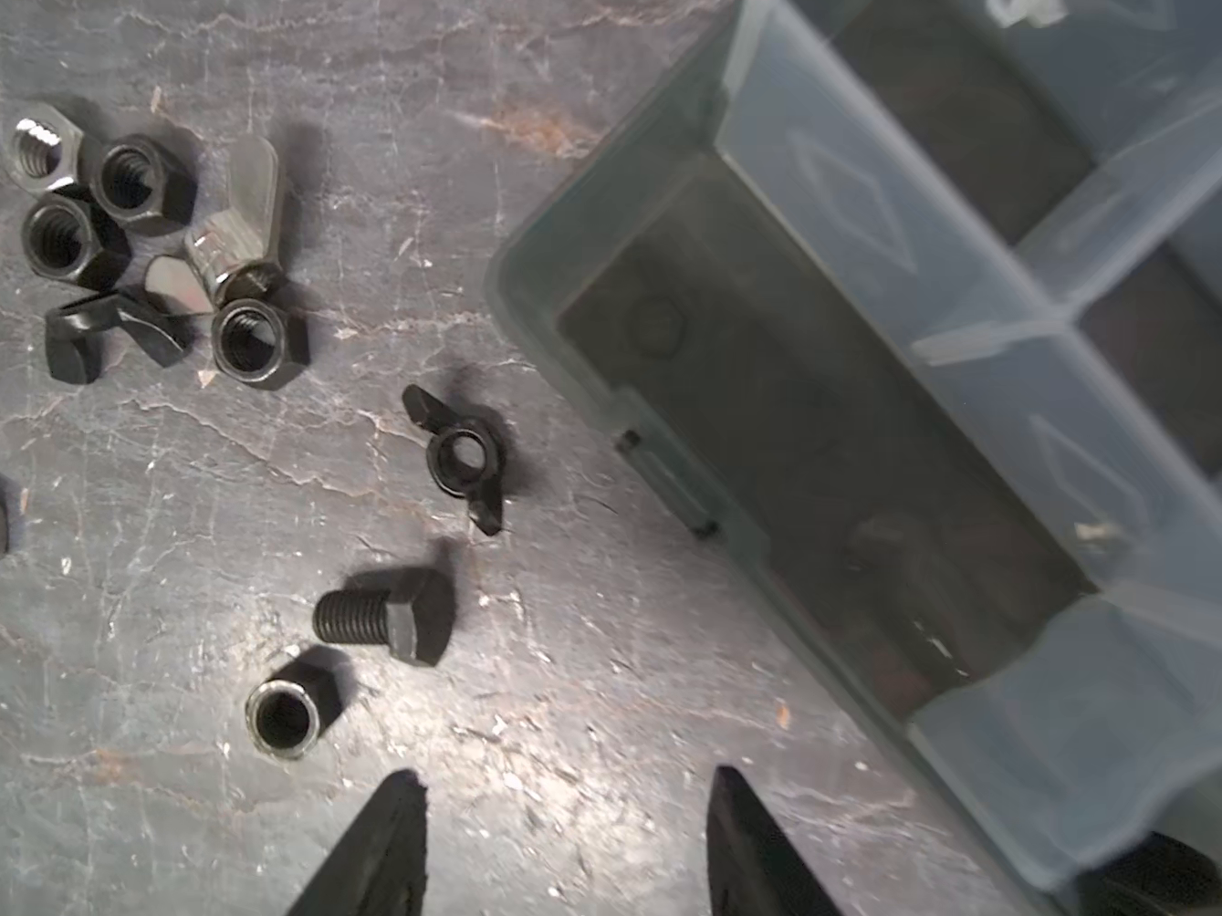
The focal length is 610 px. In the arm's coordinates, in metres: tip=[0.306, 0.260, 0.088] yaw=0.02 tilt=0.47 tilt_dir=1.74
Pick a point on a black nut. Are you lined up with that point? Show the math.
Black nut: at (288, 716)
Going straight down, the gripper lands at: (590, 667)
Error right in the picture ≈ -0.084 m
Error up in the picture ≈ -0.014 m
Picture right, in the arm's axes = (cos(yaw), sin(yaw)) = (cos(0.02), sin(0.02)) = (1.000, 0.020)
Picture up, in the arm's axes = (-sin(yaw), cos(yaw)) = (-0.020, 1.000)
Move = error right × picture right + error up × picture up = -0.084 × (1.000, 0.020) + (-0.014) × (-0.020, 1.000) = (-0.084, -0.016) m
Target = tip + move = (0.306, 0.260) + (-0.084, -0.016) = (0.222, 0.244) m
Distance to move = √((-0.084)² + (-0.016)²) = 0.086 m
Lined up (within 0.02 m)? 0.086 ≥ 0.02, so no
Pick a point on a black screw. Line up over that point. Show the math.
Black screw: at (383, 621)
Going straight down, the gripper lands at: (590, 667)
Error right in the picture ≈ -0.052 m
Error up in the picture ≈ 0.014 m
Picture right, in the arm's axes = (cos(yaw), sin(yaw)) = (cos(0.02), sin(0.02)) = (1.000, 0.020)
Picture up, in the arm's axes = (-sin(yaw), cos(yaw)) = (-0.020, 1.000)
Move = error right × picture right + error up × picture up = -0.052 × (1.000, 0.020) + 0.014 × (-0.020, 1.000) = (-0.052, 0.013) m
Target = tip + move = (0.306, 0.260) + (-0.052, 0.013) = (0.254, 0.273) m
Distance to move = √((-0.052)² + 0.013²) = 0.054 m
Lined up already (within 0.02 m)? 0.054 ≥ 0.02, so no
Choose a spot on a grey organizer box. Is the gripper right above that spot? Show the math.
Grey organizer box: at (824, 131)
Going straight down, the gripper lands at: (590, 667)
Error right in the picture ≈ 0.043 m
Error up in the picture ≈ 0.109 m
Picture right, in the arm's axes = (cos(yaw), sin(yaw)) = (cos(0.02), sin(0.02)) = (1.000, 0.020)
Picture up, in the arm's axes = (-sin(yaw), cos(yaw)) = (-0.020, 1.000)
Move = error right × picture right + error up × picture up = 0.043 × (1.000, 0.020) + 0.109 × (-0.020, 1.000) = (0.041, 0.110) m
Target = tip + move = (0.306, 0.260) + (0.041, 0.110) = (0.347, 0.370) m
Distance to move = √(0.041² + 0.110²) = 0.117 m
Lined up (within 0.02 m)? 0.117 ≥ 0.02, so no
